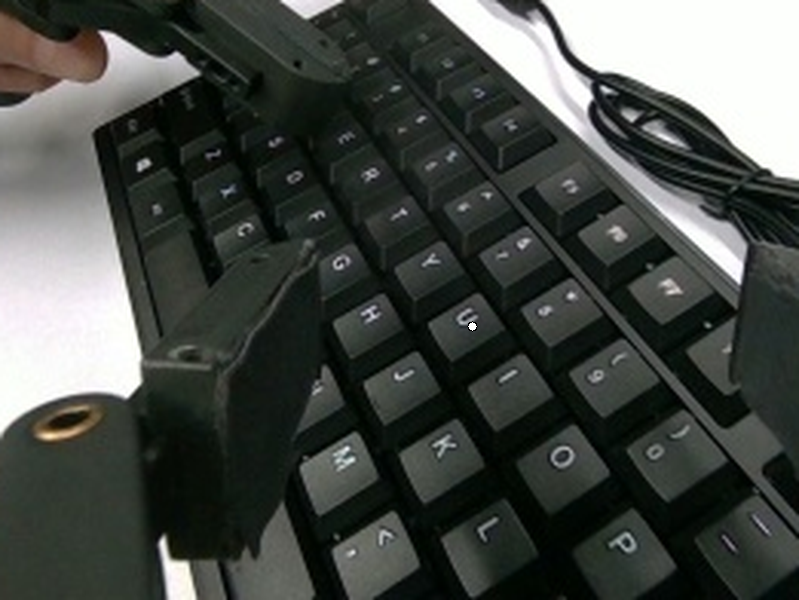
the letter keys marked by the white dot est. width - 1.5 cm
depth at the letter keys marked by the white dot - 15.0 cm
